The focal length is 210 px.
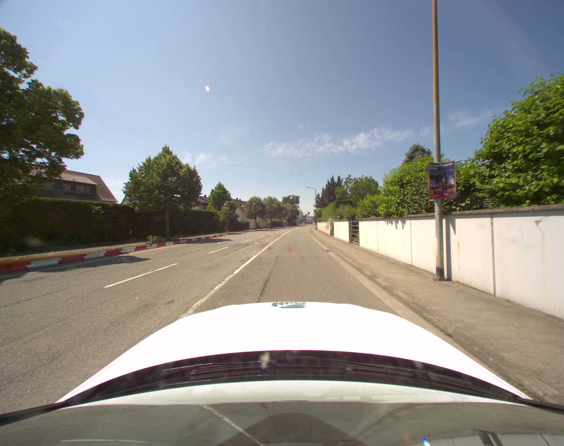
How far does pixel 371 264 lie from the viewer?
713 centimetres

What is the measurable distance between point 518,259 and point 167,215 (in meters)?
28.8

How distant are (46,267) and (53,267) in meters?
0.34

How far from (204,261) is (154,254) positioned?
458cm

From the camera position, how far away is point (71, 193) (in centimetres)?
3328

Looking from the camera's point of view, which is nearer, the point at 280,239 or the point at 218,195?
the point at 280,239

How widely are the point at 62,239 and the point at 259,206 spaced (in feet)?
101

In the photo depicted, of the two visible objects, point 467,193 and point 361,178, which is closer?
point 467,193

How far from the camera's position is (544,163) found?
303 centimetres

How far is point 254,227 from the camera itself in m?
54.6

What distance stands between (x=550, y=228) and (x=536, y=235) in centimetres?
20

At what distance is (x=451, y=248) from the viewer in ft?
16.1

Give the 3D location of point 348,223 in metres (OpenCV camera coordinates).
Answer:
(4.28, 0.08, 14.37)

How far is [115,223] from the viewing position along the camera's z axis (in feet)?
64.3

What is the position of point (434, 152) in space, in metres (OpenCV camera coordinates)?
(3.56, -1.63, 5.05)

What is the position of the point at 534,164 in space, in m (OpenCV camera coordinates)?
(3.71, -0.84, 3.14)

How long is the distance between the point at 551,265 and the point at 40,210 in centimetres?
2350

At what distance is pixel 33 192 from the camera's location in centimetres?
1072

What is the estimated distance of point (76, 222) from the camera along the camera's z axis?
53.9 ft

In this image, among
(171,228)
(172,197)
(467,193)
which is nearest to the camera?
(467,193)

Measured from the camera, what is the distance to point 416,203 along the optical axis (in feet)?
20.8

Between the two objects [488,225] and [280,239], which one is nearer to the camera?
[488,225]

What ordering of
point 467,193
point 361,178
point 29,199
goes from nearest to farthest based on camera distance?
1. point 467,193
2. point 29,199
3. point 361,178
